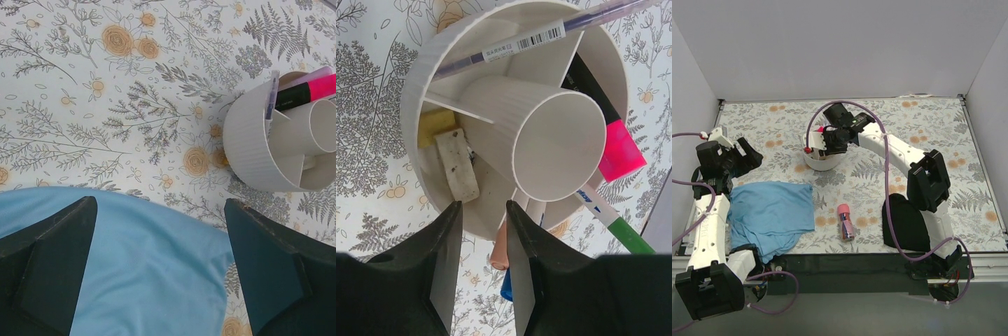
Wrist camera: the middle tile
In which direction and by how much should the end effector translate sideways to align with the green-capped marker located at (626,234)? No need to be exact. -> Right 9 cm.
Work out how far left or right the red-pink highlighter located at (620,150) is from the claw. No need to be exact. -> Right 8 cm.
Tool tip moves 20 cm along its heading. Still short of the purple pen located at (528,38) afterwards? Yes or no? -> No.
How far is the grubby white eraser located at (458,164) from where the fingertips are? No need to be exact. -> 6 cm.
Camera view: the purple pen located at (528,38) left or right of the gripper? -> Right.
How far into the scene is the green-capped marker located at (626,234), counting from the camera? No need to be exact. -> 18 cm.
